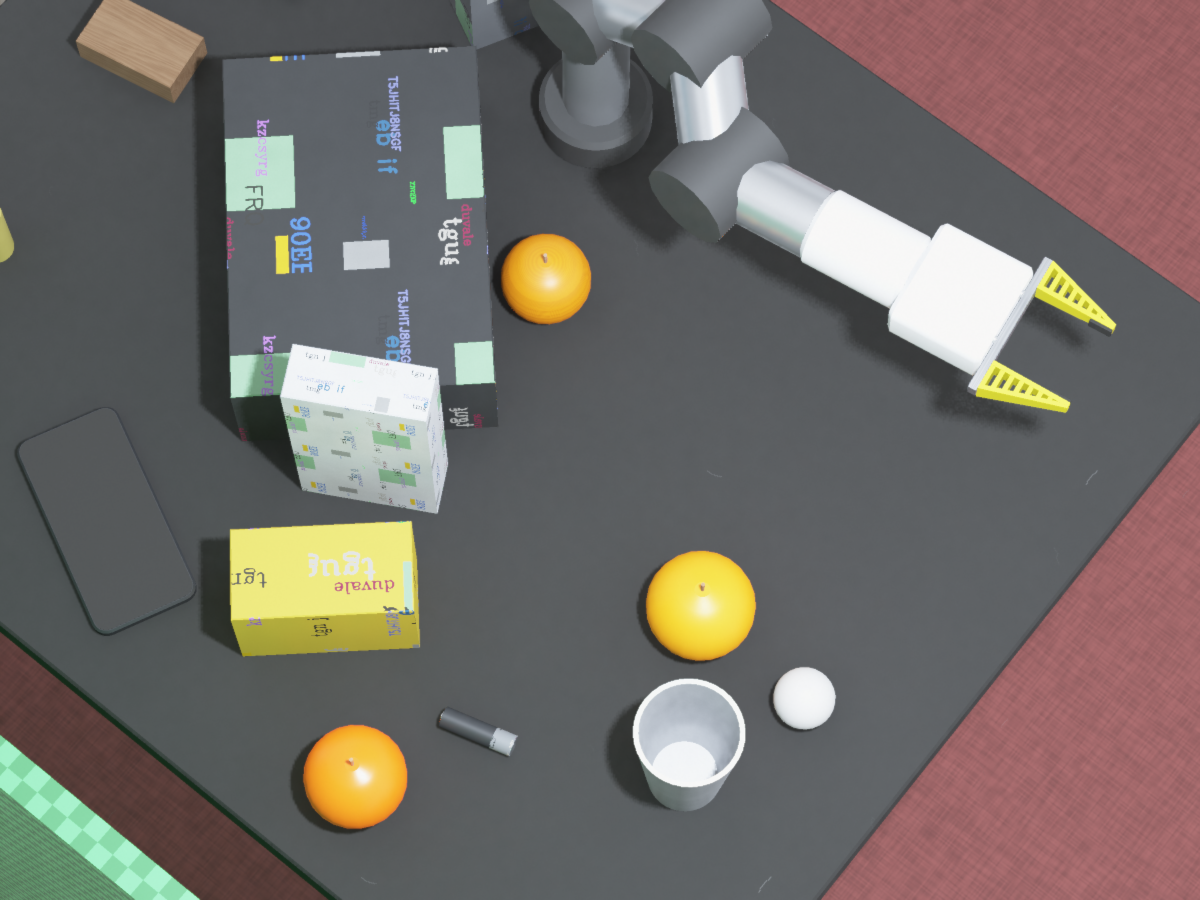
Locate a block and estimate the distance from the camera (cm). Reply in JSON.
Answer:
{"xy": [142, 47], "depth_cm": 220.0}

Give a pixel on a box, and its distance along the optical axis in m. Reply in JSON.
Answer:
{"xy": [324, 588], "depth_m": 2.001}

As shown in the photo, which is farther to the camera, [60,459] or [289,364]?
[60,459]

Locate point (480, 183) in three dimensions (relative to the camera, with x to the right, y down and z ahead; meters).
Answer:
(-0.079, -0.177, 2.102)

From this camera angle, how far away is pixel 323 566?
200.7cm

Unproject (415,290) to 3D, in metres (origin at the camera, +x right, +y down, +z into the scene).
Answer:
(-0.121, -0.104, 2.074)

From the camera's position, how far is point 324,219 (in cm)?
209.2

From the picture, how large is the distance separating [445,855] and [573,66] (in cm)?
52.6

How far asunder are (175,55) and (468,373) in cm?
33.9

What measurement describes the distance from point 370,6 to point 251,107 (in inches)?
6.37

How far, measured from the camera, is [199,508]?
6.898 ft

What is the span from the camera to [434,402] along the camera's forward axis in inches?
77.75

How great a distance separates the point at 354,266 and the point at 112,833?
58.8cm

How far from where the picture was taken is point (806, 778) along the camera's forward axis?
203.8cm

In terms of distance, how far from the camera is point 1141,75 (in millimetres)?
3122

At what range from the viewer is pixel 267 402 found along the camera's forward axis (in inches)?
81.03

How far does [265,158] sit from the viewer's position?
82.99 inches

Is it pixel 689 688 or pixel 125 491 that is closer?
pixel 689 688
